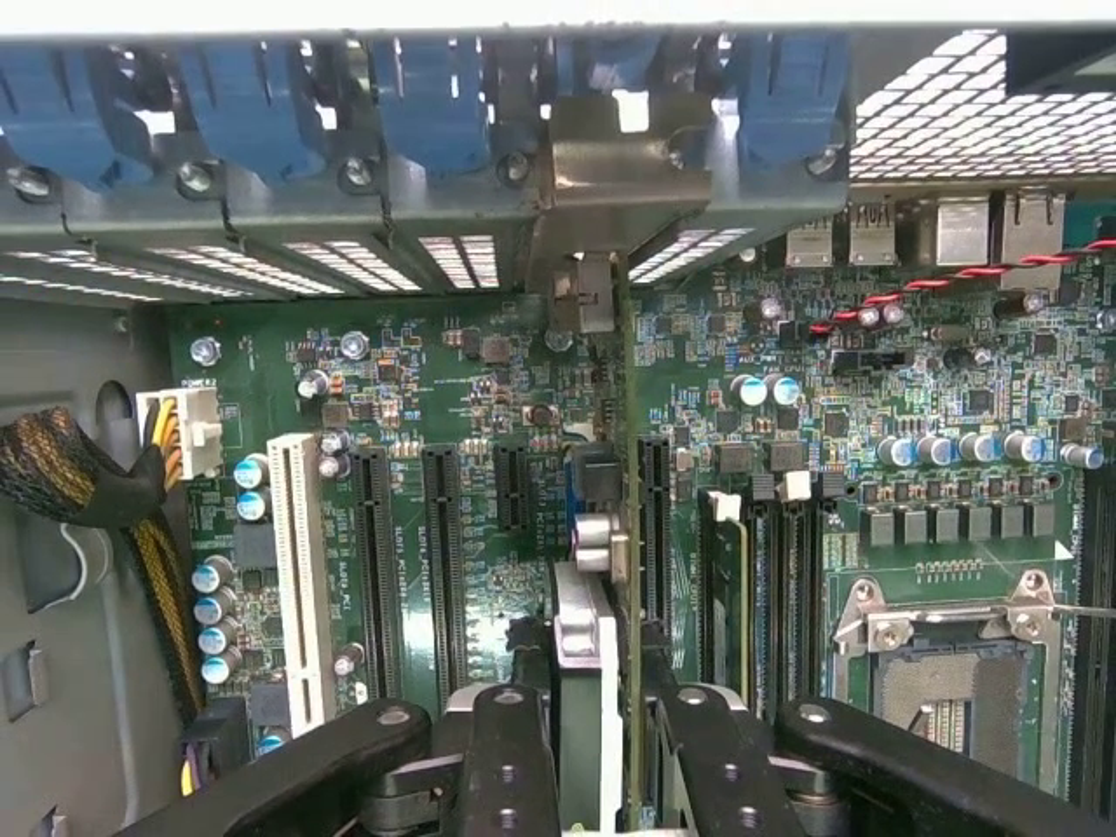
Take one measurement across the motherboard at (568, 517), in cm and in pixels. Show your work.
Real span ≈ 27.6 cm
Endpoints: (189, 512), (1080, 525)
Span in the image = sqrt((1080 - 189)^2 + (525 - 512)^2) = 891 px
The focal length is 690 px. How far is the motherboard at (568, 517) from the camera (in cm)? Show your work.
Distance from the camera = focal length * real span / span in the image = 690 * 27.6 / 891 = 21.4 cm
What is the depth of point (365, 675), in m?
0.206
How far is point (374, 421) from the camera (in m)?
0.200
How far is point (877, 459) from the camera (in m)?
0.211
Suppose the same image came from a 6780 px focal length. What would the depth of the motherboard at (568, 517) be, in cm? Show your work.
Distance from the camera = focal length * real span / span in the image = 6780 * 27.6 / 891 = 210.0 cm
